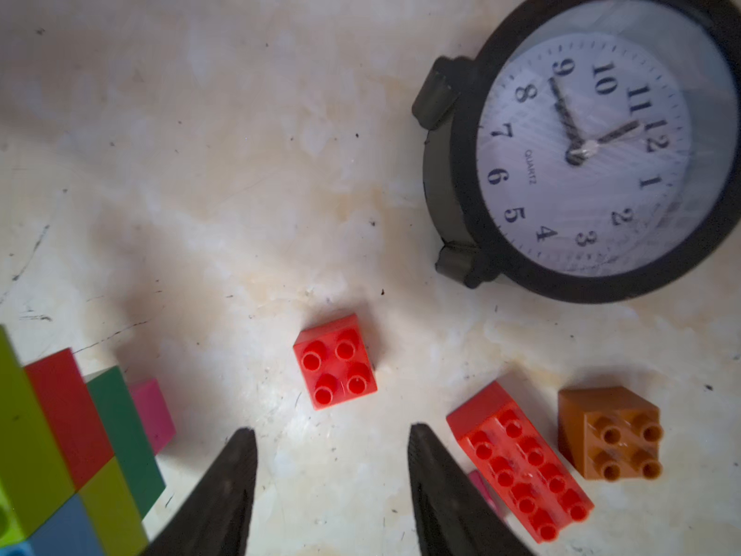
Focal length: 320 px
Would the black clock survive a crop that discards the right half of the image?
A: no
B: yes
A
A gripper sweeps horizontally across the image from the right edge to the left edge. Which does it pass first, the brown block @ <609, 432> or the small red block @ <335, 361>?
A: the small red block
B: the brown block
B
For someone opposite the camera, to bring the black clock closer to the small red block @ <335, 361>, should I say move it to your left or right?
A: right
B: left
A
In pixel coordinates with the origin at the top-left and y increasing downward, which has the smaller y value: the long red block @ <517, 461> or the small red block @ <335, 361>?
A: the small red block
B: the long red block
A
